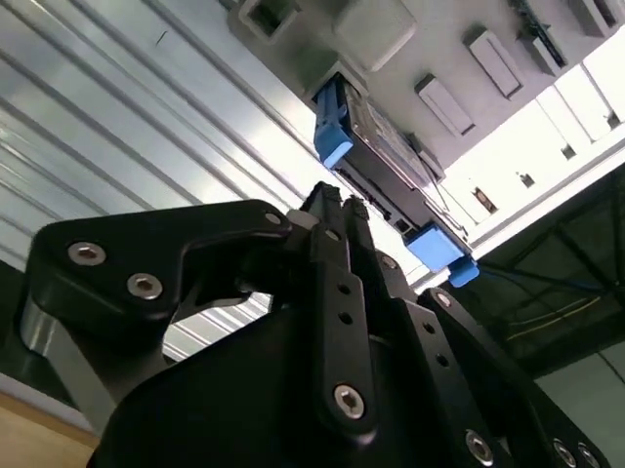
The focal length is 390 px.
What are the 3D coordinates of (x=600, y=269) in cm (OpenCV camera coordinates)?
(99.6, 12.9, 131.8)

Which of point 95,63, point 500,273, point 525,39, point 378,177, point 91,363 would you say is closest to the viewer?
point 91,363

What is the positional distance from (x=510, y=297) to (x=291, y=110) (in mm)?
1371

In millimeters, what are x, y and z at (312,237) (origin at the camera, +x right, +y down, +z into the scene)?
(1, 2, 115)

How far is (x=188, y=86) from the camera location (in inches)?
12.81

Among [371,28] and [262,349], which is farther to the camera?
[371,28]

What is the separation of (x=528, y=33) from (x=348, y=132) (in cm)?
19.9

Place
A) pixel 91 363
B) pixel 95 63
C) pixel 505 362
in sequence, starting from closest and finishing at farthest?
1. pixel 91 363
2. pixel 505 362
3. pixel 95 63

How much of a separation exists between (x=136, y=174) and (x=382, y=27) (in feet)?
0.942

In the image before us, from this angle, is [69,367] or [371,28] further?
[371,28]

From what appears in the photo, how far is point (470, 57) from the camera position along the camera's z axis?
29.6cm

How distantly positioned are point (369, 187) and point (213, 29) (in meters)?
0.201

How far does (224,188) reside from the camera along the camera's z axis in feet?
1.236

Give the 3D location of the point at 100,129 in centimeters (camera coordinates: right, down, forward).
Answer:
(-19.1, -9.4, 34.8)

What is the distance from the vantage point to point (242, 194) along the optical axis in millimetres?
379

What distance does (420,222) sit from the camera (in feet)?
0.682

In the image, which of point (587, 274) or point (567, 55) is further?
point (587, 274)

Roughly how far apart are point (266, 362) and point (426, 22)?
295mm

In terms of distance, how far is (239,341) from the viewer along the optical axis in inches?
2.97

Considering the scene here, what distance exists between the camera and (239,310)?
46.4cm

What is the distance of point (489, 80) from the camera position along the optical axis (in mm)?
305

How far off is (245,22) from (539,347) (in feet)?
5.698

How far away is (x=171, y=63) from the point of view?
316 millimetres
